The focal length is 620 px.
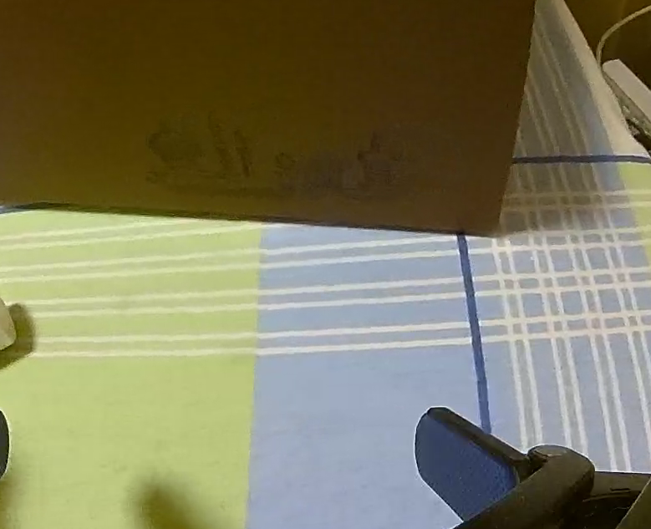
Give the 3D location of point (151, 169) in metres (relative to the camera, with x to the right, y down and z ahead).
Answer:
(-0.063, -0.035, 0.223)

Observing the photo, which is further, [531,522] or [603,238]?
[603,238]

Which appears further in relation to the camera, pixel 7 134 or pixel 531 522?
pixel 7 134

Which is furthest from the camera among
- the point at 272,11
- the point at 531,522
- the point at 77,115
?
the point at 77,115

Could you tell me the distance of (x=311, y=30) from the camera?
158 mm

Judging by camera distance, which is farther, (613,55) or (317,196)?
(613,55)

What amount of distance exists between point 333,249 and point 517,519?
165mm

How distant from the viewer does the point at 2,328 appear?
20.9 centimetres

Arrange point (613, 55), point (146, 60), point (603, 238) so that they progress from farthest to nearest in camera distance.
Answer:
1. point (613, 55)
2. point (603, 238)
3. point (146, 60)

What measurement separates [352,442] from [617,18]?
0.715m

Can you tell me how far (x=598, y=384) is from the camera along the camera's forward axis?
19.3 cm

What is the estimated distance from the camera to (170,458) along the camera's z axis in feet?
0.638

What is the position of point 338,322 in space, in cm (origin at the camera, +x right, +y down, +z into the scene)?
(0.5, 2.0, 21.6)

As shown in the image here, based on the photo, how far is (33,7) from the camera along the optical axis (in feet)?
0.521

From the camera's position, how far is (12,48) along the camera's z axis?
0.174 metres

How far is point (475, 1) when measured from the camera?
142mm

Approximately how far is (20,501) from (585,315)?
0.680 ft

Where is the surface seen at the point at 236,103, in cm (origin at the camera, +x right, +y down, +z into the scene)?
(-2.6, -4.9, 18.6)

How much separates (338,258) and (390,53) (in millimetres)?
89

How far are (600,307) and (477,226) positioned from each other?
0.178 feet

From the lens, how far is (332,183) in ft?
0.705

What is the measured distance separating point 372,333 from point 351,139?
0.065 m

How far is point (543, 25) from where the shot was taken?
287mm
